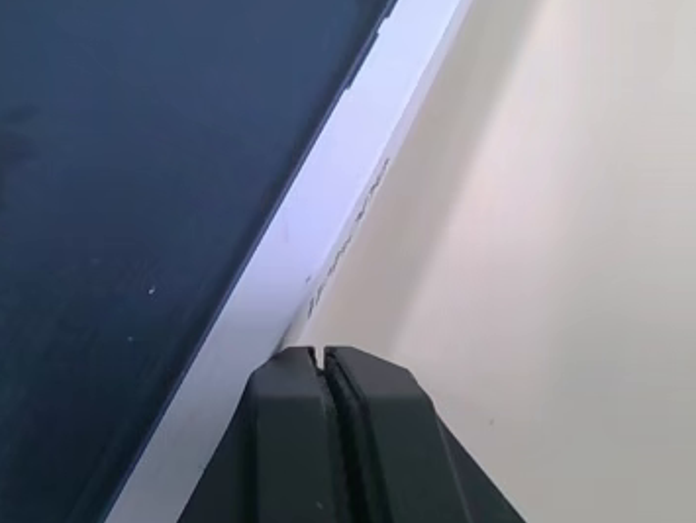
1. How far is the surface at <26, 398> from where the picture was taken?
86 millimeters.
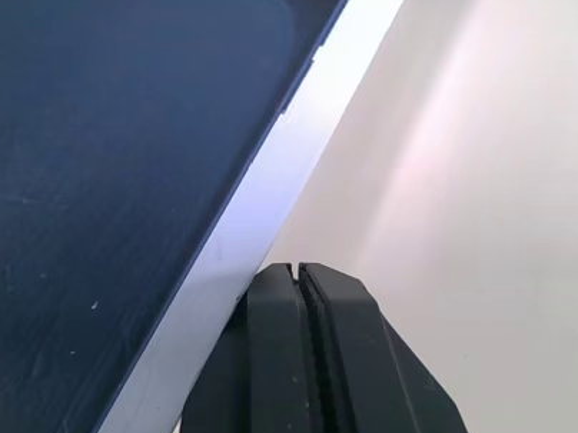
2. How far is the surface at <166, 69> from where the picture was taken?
98 millimeters.
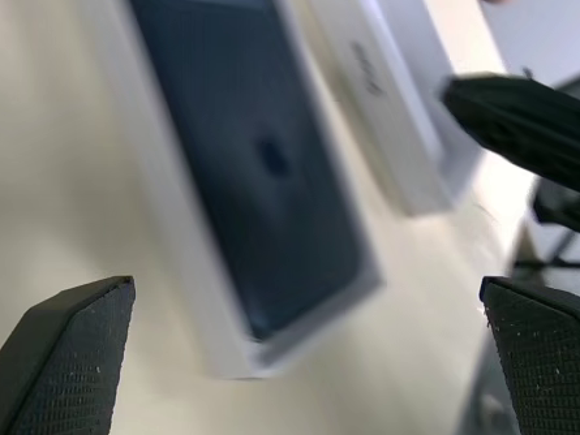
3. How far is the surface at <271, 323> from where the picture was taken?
162 millimeters.
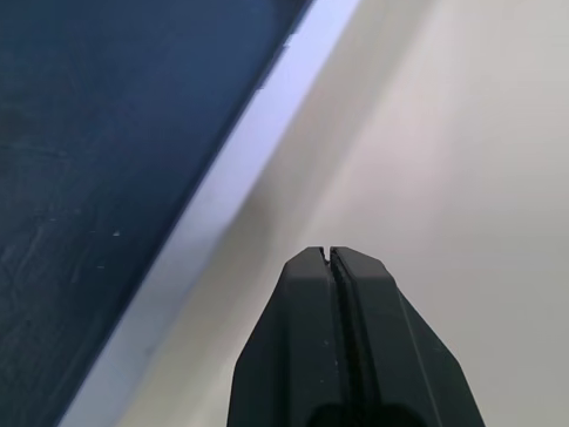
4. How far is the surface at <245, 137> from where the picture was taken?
108 millimeters.
